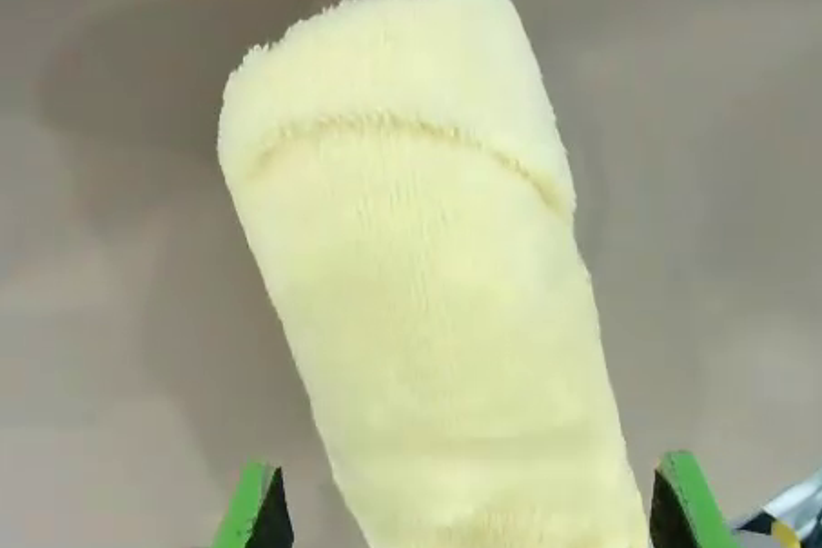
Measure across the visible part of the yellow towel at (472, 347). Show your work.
True size ≈ 7.3 cm
Endpoints: (310, 402), (596, 306)
Size in pixels = √((596 − 310)² + (402 − 306)²) = 302 px
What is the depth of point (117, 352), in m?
0.182
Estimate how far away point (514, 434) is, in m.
0.146
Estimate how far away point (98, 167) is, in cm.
16.8
